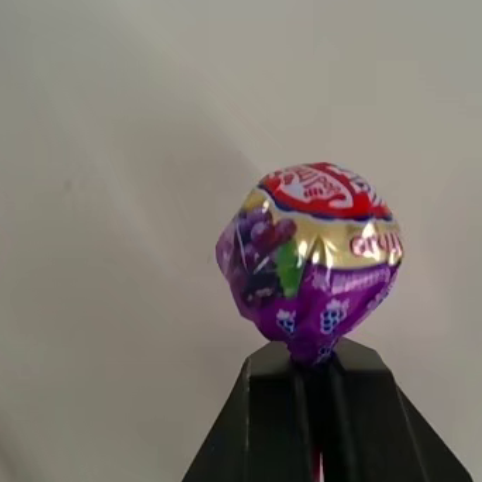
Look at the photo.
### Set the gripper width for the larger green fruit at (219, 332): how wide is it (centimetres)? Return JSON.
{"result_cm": null}

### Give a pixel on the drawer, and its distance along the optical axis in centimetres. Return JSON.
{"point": null, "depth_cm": null}

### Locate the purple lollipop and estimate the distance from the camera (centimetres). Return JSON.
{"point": [312, 261], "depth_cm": 7.7}

